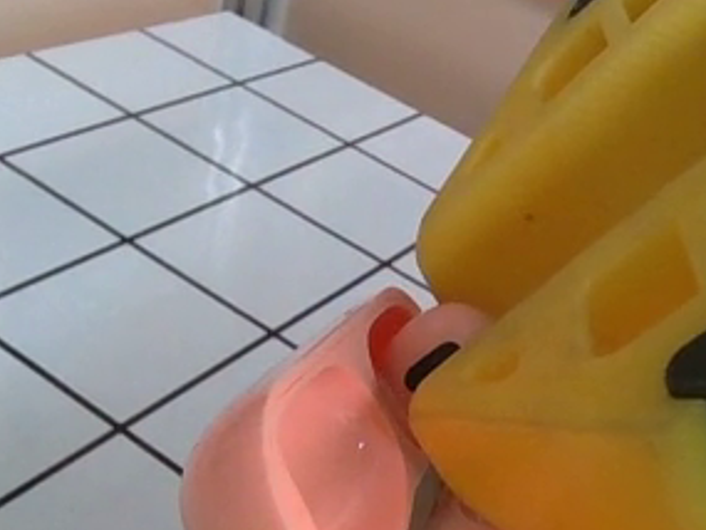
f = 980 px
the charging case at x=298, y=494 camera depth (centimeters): 7.5
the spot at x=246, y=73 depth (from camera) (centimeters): 74.1
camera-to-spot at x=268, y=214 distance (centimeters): 58.4
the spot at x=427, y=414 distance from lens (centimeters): 8.7
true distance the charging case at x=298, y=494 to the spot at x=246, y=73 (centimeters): 68.8
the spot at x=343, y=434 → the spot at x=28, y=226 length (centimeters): 46.5
